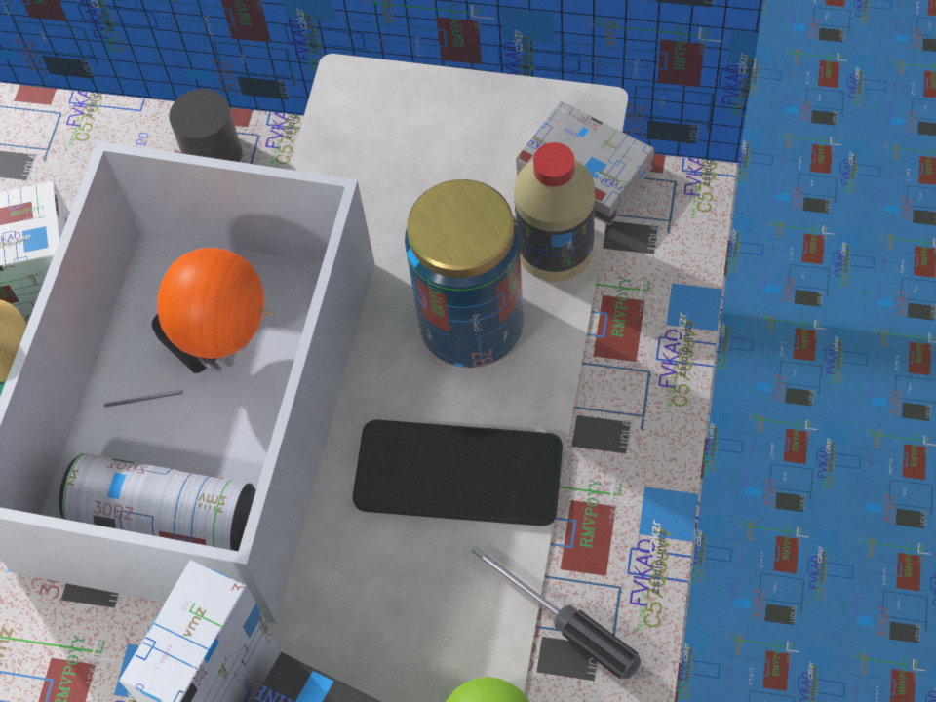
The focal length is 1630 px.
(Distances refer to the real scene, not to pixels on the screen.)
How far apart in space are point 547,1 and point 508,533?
27.54 inches

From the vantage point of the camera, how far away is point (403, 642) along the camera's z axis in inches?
44.96

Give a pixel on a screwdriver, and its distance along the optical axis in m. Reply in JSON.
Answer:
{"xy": [580, 629], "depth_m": 1.119}

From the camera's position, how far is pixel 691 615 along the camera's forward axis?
2.018 metres

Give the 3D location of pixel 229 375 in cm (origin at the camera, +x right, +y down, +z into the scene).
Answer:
(-18.2, 1.9, 124.5)

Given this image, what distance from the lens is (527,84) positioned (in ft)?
4.462

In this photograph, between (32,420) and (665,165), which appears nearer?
(32,420)

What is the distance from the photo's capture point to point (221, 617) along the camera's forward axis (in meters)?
0.986

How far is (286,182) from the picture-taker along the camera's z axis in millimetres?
1191

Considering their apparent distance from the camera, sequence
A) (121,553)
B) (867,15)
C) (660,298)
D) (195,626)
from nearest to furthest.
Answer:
(195,626)
(121,553)
(660,298)
(867,15)

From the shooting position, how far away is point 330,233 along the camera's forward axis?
1244 millimetres

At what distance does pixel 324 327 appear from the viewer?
1.153 metres

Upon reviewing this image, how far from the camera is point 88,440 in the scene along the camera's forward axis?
1.226 m

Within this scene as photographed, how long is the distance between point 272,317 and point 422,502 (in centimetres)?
20.0

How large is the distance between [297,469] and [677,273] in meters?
0.342

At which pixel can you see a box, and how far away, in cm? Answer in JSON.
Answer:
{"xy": [599, 152], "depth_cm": 129.1}

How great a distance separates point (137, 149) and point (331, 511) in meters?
0.303

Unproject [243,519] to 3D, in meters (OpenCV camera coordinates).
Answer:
(-0.158, 0.118, 1.143)

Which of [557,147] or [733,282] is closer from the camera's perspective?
[557,147]
